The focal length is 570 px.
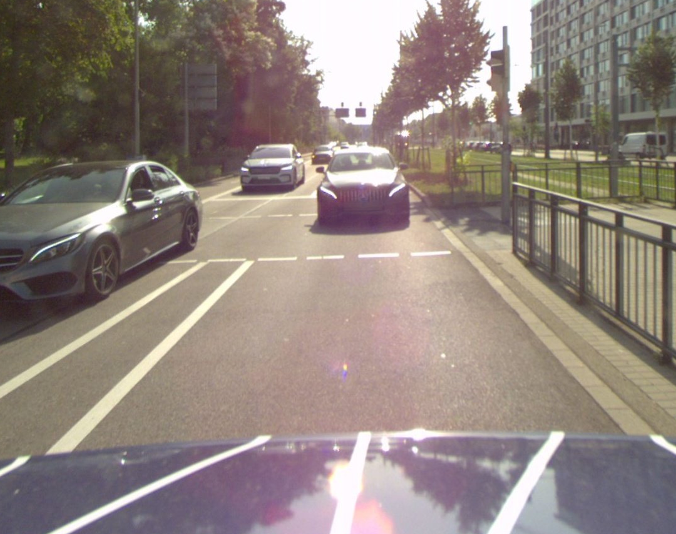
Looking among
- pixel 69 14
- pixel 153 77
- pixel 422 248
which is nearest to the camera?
pixel 422 248

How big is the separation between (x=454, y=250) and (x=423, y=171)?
1744 centimetres

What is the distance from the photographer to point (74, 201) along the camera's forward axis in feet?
25.1

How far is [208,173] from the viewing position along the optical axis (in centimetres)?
2517

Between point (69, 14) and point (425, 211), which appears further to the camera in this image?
point (69, 14)

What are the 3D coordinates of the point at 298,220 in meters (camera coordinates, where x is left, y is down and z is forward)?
(0.85, -1.05, 12.79)

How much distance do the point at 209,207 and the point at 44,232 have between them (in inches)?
402

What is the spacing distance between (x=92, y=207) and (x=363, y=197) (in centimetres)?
498

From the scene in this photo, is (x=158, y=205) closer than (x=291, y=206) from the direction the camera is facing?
Yes

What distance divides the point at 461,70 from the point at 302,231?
1017 cm

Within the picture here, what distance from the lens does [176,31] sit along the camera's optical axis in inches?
1197

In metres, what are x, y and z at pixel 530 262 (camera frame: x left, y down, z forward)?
(-2.23, -0.06, 6.59)

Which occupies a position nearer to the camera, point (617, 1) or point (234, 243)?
point (234, 243)

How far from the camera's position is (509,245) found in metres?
8.70

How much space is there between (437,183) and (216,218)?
8.51 m

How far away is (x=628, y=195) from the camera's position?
48.8 feet

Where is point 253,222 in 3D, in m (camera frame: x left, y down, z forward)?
(1.86, -1.02, 12.85)

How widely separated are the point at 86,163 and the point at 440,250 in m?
16.0

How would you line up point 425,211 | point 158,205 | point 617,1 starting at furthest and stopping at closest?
point 617,1 → point 425,211 → point 158,205

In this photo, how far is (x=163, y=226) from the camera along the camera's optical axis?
25.4ft

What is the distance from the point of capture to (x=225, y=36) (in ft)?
91.4

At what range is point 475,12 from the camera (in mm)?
17053

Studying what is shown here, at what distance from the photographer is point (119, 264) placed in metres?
6.64
